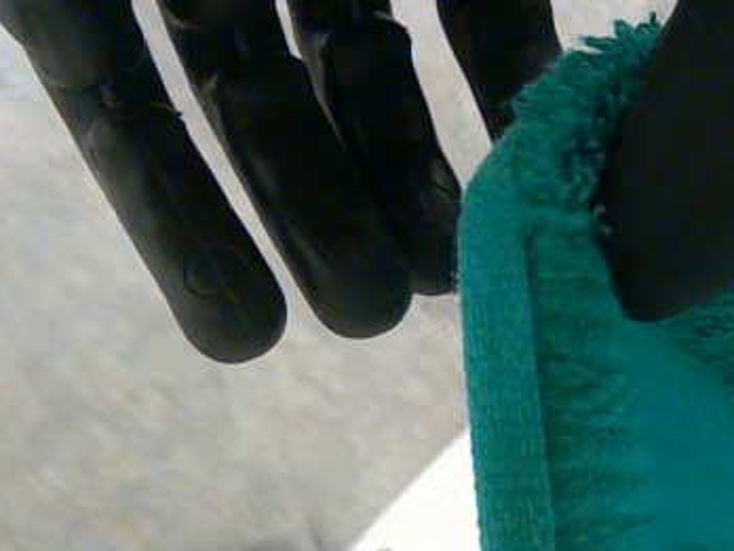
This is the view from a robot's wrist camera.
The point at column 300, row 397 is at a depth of 740mm.
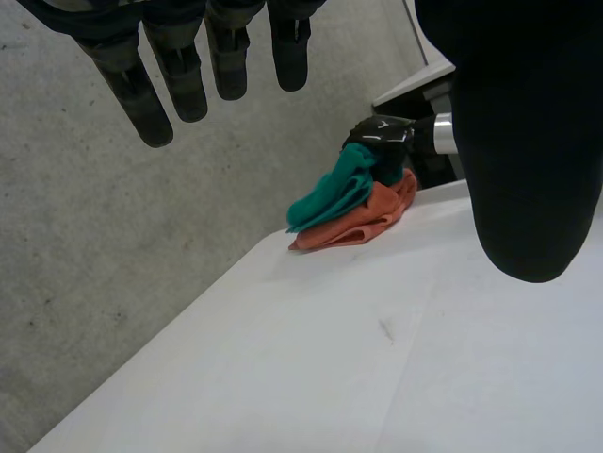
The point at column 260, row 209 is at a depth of 1021mm.
